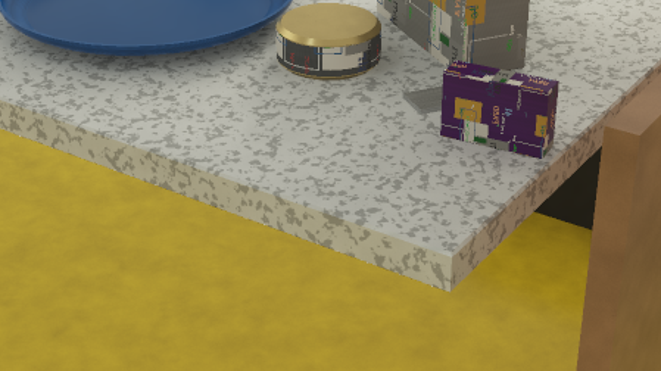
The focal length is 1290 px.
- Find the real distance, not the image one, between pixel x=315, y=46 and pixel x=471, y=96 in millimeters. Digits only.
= 152
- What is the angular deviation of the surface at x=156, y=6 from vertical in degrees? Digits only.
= 90
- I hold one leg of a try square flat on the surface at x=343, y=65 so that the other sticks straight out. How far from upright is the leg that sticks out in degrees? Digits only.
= 90
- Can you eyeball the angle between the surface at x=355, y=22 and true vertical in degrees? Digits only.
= 90
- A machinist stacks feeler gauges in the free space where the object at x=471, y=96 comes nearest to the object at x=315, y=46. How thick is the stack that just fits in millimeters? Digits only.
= 104
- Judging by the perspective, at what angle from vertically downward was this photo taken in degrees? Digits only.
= 60
